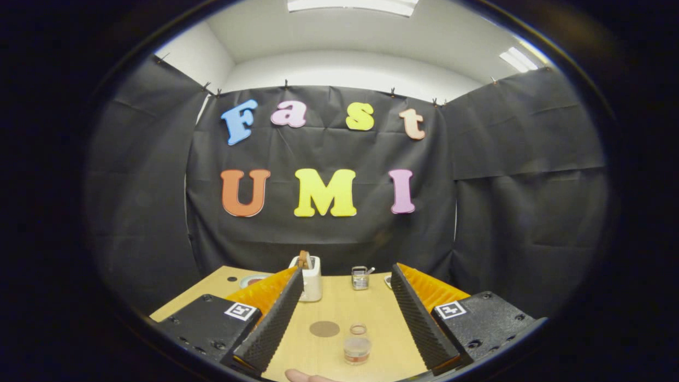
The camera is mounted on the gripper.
Let me know the depth of the spot at pixel (x=305, y=295).
a: 234 centimetres
b: 145 centimetres
c: 55 centimetres
d: 90 centimetres
-> c
How much distance lies between the spot at pixel (x=427, y=157) and the spot at pixel (x=397, y=327), point to point?
a: 190 centimetres
b: 112 centimetres
-> b
Which would the camera see as farther away: the spot at pixel (x=243, y=211) or the spot at pixel (x=427, y=157)?
a: the spot at pixel (x=243, y=211)
b: the spot at pixel (x=427, y=157)
-> b
How far away does the spot at pixel (x=397, y=327) sit from the point where this was shot?
a: 57 centimetres
b: 86 centimetres
c: 25 centimetres
d: 38 centimetres
-> d
Check if the spot at pixel (x=209, y=135) is closer to camera than the spot at pixel (x=439, y=129).
a: No
b: Yes
-> b
Guess how far the spot at pixel (x=370, y=66) is from the lens.
a: 199 centimetres
b: 329 centimetres
c: 120 centimetres
-> c
